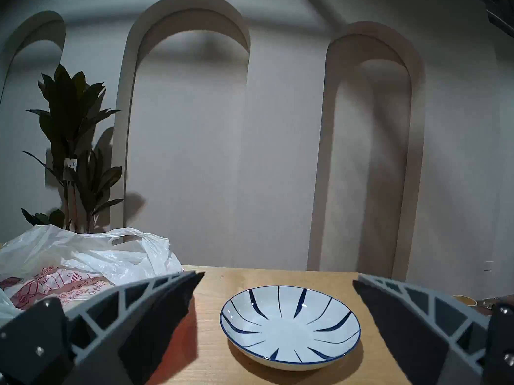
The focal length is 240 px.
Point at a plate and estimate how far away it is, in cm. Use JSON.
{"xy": [287, 327], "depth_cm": 36.8}
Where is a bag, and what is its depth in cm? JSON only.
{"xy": [141, 258], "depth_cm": 47.7}
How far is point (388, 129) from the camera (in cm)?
185.3
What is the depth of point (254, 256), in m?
1.657
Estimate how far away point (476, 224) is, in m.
1.840
